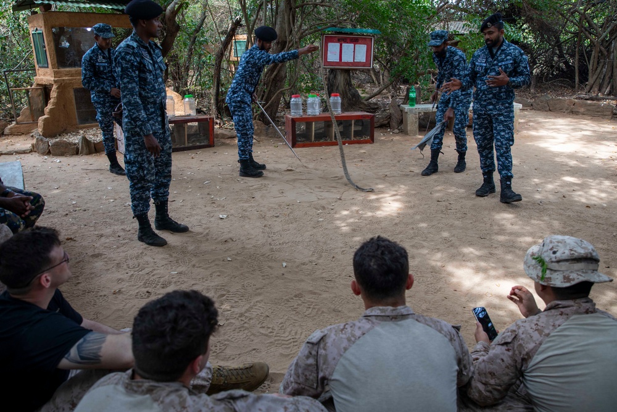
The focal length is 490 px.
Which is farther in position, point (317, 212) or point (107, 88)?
point (107, 88)

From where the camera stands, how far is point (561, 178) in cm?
568

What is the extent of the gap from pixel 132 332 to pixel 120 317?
1.76 meters

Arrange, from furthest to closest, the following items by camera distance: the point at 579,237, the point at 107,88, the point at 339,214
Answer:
the point at 107,88, the point at 339,214, the point at 579,237

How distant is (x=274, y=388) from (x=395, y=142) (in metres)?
6.24

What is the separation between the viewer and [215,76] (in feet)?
29.1

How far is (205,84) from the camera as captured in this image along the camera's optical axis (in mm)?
9969

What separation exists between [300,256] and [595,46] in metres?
11.0

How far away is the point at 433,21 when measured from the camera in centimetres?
950

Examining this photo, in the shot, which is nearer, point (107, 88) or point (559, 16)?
point (107, 88)

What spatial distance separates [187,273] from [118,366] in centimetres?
190

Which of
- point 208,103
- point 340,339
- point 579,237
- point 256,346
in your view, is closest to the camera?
point 340,339

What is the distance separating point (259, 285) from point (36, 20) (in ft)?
24.2

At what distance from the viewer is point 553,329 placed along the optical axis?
5.42 ft

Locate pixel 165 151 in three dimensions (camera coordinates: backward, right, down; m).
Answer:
(-3.97, -1.16, -0.44)

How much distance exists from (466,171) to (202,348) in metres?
5.31

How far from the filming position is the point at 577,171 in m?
5.93

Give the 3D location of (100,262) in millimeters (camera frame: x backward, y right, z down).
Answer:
(-3695, -1578, 425)

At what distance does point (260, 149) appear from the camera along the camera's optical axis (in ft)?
25.1

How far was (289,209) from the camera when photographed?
482 centimetres

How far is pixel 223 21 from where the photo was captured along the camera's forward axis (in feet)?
45.0

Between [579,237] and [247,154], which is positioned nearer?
[579,237]

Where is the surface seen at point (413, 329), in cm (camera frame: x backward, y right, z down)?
(-158, 34, 40)
